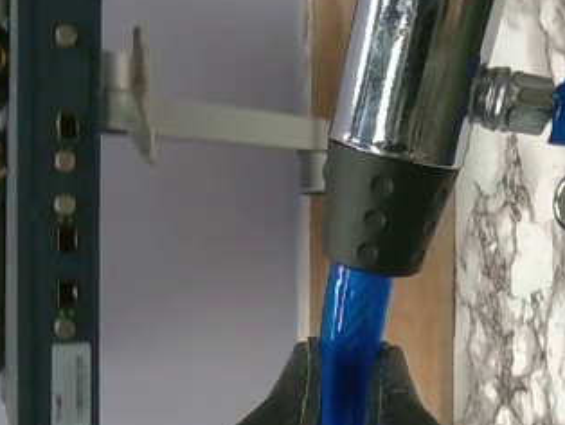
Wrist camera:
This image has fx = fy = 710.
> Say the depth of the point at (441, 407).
The camera is 22.0 inches from the point at (441, 407).
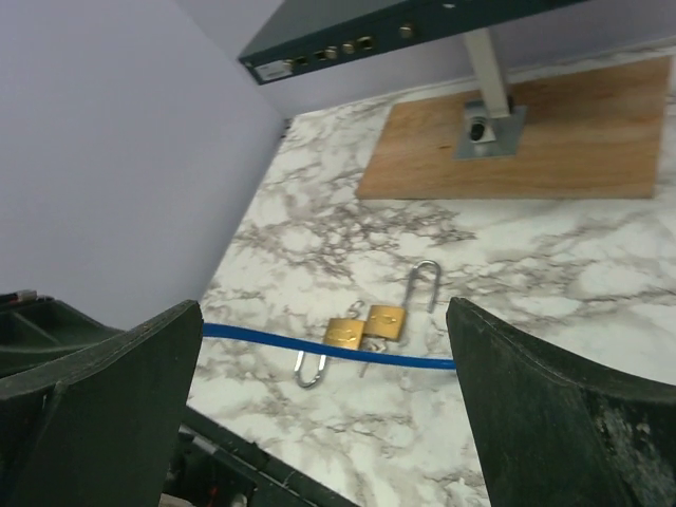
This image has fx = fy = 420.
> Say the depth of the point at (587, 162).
The camera is 21.1 inches from the point at (587, 162).
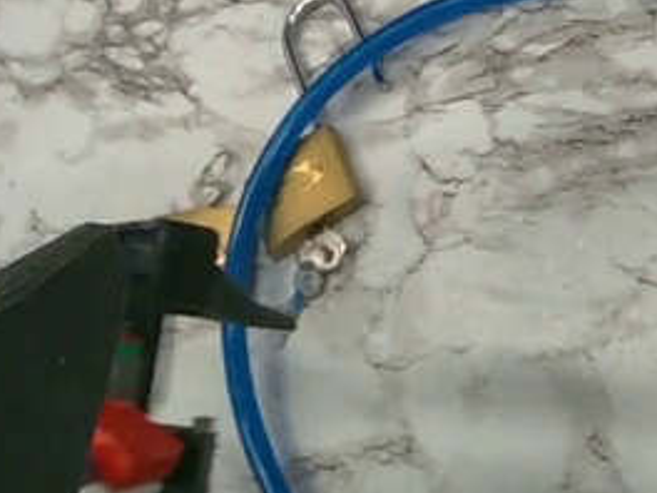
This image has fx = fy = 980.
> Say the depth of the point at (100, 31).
The camera is 24.9 inches from the point at (100, 31).
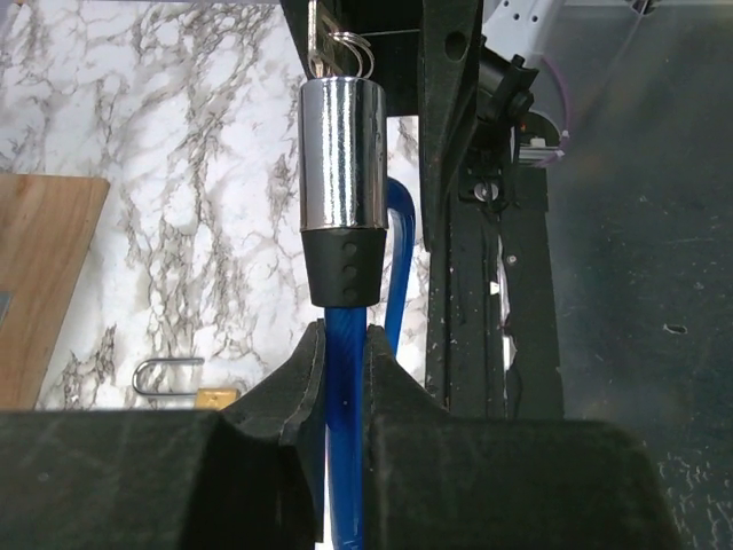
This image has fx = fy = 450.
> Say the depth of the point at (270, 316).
The camera is 21.1 inches from the point at (270, 316).
